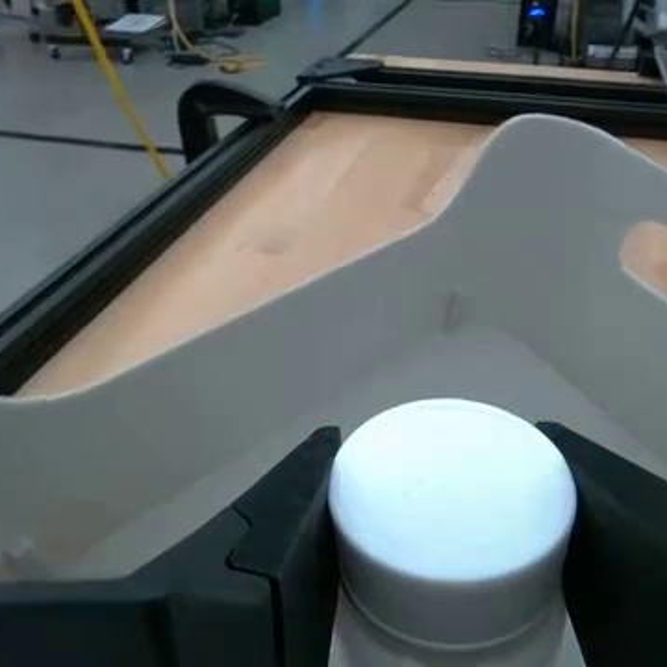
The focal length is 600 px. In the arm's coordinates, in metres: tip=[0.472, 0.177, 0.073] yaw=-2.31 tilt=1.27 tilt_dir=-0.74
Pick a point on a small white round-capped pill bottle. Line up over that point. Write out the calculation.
Small white round-capped pill bottle: pixel (454, 499)
Spot straight below the gripper: (418, 653)
Error right in the picture ≈ 0.000 m
Error up in the picture ≈ -0.024 m (measured in the arm's xy plane; from this camera angle, the point appears above the landing spot)
Picture right, in the arm's axes = (cos(yaw), sin(yaw)) = (cos(-2.31), sin(-2.31)) = (-0.674, -0.739)
Picture up, in the arm's axes = (-sin(yaw), cos(yaw)) = (0.739, -0.674)
Move = error right · picture right + error up · picture up = 0.000 · (-0.674, -0.739) + (-0.024) · (0.739, -0.674) = (-0.018, 0.016) m
Goal = tip + move = (0.472, 0.177) + (-0.018, 0.016) = (0.454, 0.193) m
Distance to move = √((-0.018)² + 0.016²) = 0.024 m
Already lined up (within 0.02 m)? 0.024 ≥ 0.02, so no
